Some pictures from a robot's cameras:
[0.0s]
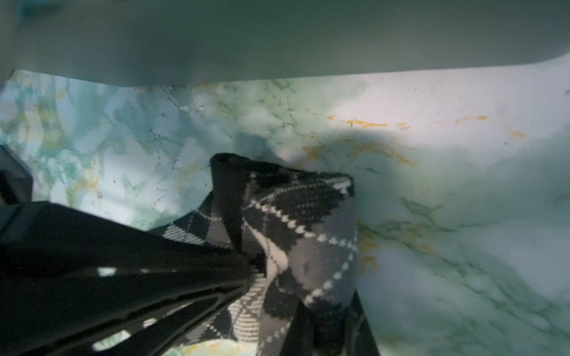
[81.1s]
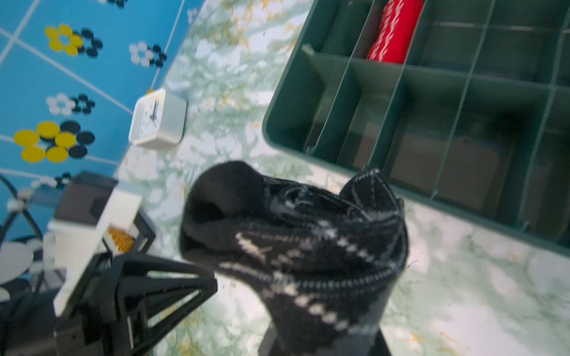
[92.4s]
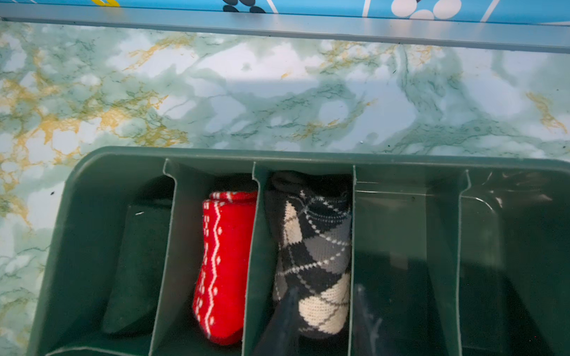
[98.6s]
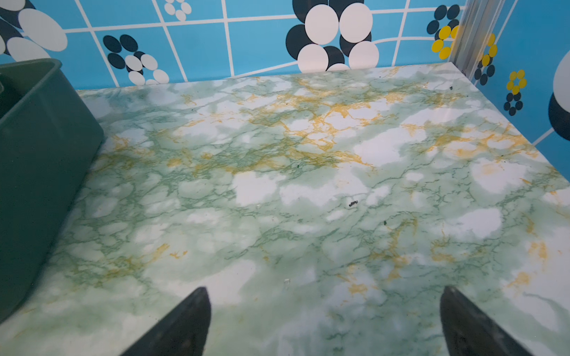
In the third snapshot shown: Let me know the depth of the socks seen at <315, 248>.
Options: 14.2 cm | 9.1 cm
14.2 cm
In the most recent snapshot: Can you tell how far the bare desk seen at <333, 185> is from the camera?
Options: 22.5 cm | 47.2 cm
22.5 cm
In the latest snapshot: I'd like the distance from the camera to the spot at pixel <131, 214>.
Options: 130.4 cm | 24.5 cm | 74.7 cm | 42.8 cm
24.5 cm
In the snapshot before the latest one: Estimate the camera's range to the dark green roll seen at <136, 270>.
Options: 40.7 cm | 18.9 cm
18.9 cm
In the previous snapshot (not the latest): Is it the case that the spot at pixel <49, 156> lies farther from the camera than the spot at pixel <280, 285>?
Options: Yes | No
Yes
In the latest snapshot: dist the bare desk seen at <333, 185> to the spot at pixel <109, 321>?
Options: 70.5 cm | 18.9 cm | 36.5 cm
18.9 cm
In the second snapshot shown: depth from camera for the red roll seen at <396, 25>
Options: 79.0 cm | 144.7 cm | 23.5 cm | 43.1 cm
23.5 cm
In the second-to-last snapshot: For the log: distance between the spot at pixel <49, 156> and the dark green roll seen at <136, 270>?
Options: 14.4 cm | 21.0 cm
21.0 cm
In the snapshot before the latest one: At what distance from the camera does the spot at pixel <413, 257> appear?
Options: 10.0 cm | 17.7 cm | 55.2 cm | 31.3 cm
17.7 cm
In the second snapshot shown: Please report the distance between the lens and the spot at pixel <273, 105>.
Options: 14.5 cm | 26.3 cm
26.3 cm
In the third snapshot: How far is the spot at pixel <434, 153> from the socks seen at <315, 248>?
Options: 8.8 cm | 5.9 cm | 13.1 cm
13.1 cm
